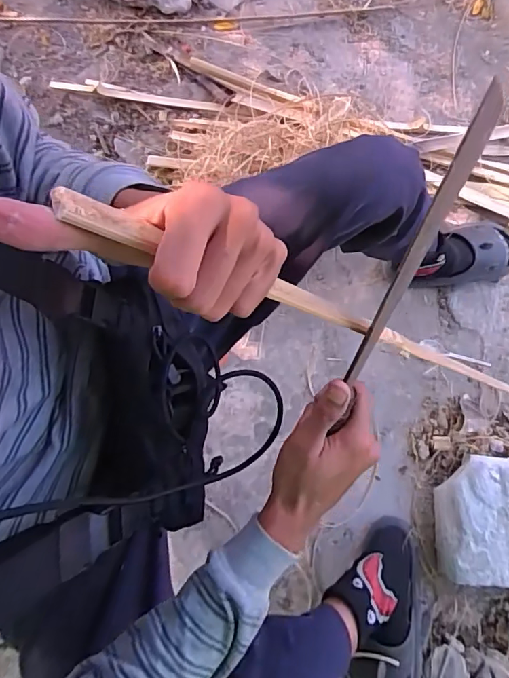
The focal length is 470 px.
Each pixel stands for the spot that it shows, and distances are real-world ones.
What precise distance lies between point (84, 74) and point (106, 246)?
1.079 meters

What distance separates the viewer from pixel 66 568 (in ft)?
1.270

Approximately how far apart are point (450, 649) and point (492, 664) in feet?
0.248

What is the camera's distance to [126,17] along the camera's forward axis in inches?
43.37

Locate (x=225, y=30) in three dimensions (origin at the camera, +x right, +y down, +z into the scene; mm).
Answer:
(-69, -783, 1072)

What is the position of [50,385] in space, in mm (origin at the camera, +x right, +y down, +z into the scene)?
(-192, 35, 508)

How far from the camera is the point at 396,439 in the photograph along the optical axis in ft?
3.133

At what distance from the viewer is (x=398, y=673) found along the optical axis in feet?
2.685

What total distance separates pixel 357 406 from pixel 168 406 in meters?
0.174

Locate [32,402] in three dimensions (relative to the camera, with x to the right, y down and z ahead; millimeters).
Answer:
(-198, 48, 486)

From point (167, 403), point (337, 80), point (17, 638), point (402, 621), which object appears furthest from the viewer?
point (337, 80)

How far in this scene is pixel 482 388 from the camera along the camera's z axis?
0.949 metres

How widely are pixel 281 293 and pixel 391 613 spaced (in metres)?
0.673

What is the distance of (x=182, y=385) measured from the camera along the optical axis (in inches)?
18.82

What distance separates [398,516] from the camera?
91.6 cm

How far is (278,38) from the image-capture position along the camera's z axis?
1077mm

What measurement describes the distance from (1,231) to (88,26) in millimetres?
1199

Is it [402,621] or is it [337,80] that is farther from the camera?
[337,80]

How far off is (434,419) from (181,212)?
85.9 centimetres

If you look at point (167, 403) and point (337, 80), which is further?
point (337, 80)

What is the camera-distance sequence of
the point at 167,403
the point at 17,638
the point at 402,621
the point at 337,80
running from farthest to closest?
the point at 337,80 → the point at 402,621 → the point at 17,638 → the point at 167,403

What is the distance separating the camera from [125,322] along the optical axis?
0.441 meters
